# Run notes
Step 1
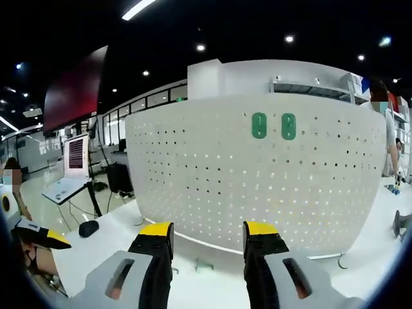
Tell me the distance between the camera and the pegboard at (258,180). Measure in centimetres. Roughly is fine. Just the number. 24
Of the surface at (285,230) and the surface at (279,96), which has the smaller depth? surface at (279,96)
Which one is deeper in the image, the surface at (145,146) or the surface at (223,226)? surface at (145,146)
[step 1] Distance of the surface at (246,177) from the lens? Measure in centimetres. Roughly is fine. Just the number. 25
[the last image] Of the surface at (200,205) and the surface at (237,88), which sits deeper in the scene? surface at (237,88)
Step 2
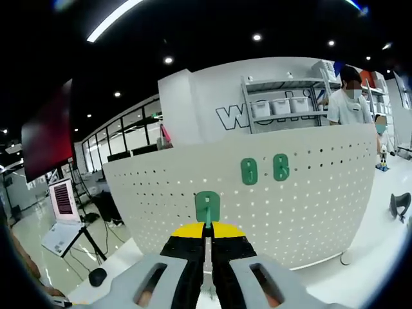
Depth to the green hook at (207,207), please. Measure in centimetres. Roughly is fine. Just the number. 13
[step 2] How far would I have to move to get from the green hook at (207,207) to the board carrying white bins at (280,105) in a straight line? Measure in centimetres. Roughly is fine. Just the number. 208
